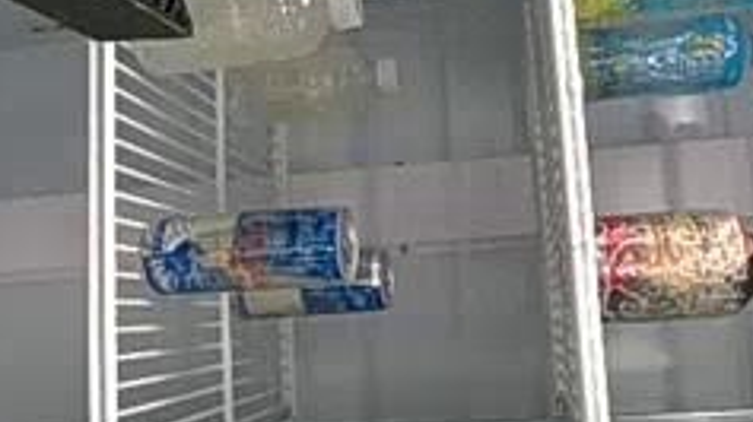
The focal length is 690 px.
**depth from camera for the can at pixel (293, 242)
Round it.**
It's roughly 45 centimeters from the lens.

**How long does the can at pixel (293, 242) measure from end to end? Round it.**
8 centimeters, roughly.

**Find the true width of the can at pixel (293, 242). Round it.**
Somewhere near 5 centimeters.

